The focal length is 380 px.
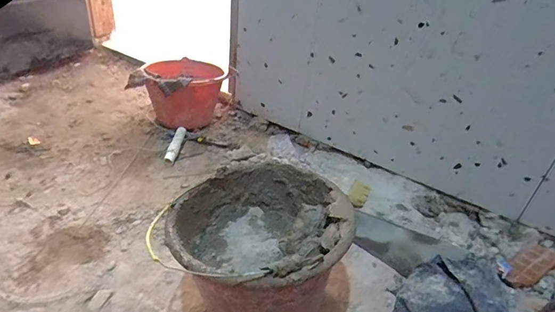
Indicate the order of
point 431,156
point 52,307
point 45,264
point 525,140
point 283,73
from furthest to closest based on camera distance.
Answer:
point 283,73 > point 431,156 > point 525,140 > point 45,264 > point 52,307

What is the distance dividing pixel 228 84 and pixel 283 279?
920mm

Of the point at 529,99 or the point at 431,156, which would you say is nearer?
the point at 529,99

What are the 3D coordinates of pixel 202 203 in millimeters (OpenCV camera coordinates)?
(-131, 83, 667)

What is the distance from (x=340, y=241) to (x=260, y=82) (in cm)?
71.5

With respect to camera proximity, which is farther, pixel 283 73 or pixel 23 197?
pixel 283 73

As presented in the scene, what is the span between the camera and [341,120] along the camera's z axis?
3.437 feet

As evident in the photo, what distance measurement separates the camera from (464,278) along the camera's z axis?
668mm

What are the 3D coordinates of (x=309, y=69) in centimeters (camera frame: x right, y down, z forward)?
(8.8, -23.7, 104.9)

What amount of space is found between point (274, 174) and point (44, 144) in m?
0.717

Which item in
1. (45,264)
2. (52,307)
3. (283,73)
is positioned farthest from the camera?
(283,73)

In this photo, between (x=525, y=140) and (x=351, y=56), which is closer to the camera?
(x=525, y=140)

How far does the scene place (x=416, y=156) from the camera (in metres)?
0.964

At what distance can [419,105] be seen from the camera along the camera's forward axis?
0.914 m

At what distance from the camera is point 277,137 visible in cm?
115.8

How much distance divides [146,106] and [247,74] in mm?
365

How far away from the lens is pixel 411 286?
0.690 meters

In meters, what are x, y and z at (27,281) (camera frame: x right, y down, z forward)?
(-0.444, 0.224, 0.682)

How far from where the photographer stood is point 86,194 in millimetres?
888

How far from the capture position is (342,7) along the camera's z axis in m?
0.943

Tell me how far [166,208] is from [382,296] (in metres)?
0.425

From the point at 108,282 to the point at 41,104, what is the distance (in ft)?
2.618

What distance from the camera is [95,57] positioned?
1.547m
